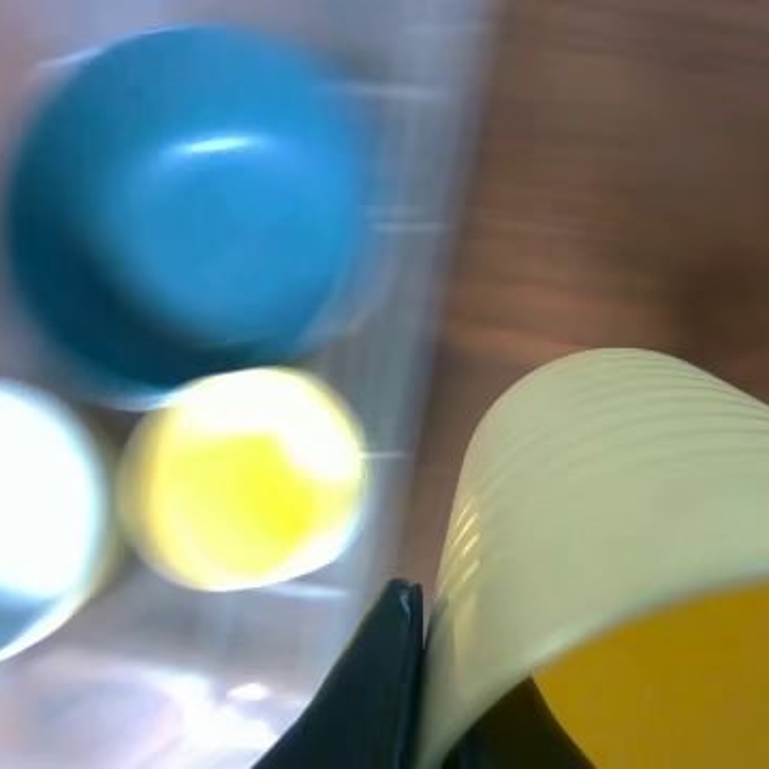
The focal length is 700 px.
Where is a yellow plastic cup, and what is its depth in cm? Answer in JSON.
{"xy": [244, 460], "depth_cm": 26.0}
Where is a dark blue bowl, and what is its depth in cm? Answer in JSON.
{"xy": [182, 212], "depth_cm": 36.5}
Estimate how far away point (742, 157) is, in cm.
38.5
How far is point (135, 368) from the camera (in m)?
0.312
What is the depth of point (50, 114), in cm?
30.8
